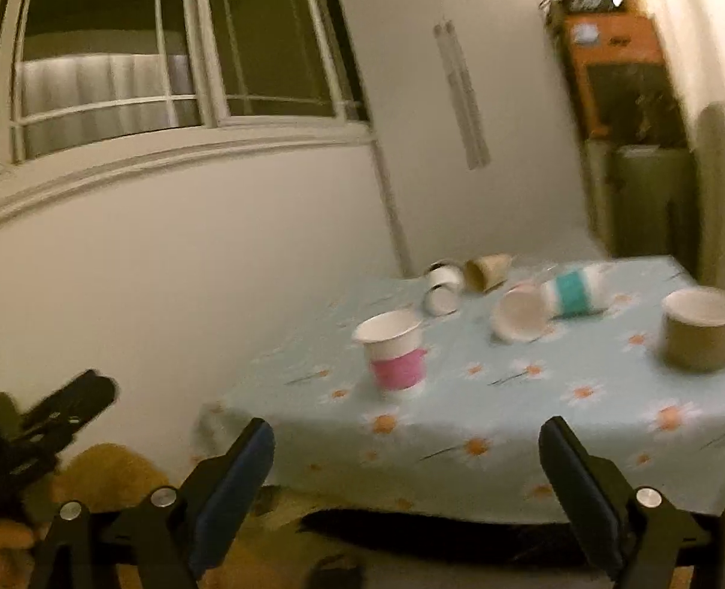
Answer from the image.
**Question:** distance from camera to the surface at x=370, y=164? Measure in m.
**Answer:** 1.835 m

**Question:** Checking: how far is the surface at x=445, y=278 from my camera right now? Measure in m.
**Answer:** 0.639 m

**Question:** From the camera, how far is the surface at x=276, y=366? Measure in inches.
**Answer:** 24.6 in

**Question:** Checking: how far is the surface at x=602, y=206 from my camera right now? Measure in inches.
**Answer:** 52.2 in

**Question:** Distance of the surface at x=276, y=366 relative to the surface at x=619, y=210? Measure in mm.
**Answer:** 1272 mm

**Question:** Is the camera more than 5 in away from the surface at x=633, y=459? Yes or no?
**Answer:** yes

